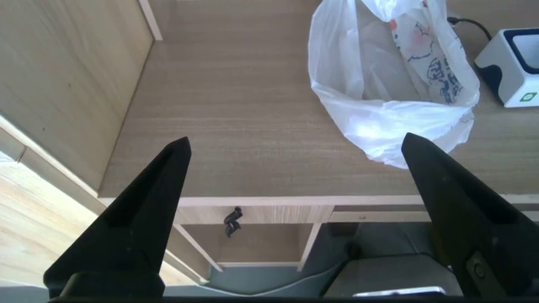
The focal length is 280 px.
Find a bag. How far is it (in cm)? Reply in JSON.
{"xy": [388, 55], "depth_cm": 49.1}
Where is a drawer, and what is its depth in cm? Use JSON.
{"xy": [283, 214], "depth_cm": 43.8}
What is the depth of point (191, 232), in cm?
60.5
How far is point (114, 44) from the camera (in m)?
0.395
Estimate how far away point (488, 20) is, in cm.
58.1
